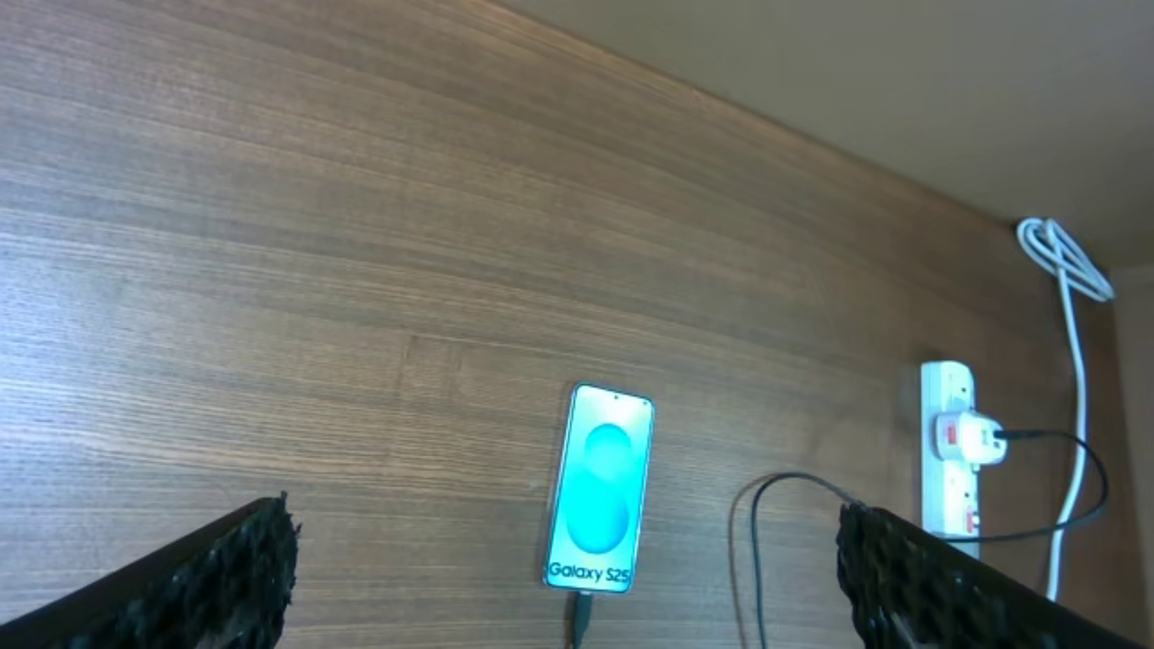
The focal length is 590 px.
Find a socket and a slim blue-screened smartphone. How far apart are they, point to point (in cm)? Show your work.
Socket: at (951, 520), depth ≈ 57.2 cm
Slim blue-screened smartphone: at (590, 557), depth ≈ 42.2 cm
Gap in the image plane ≈ 36.1 cm
Depth gap = 57.2 − 42.2 = 15.0 cm
Straight-line distance = √(gap in the image plane² + depth gap²) = √(36.1² + 15.0²) = 39.1 cm
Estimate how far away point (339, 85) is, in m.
0.411
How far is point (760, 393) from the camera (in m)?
0.526
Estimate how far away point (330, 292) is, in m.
0.385
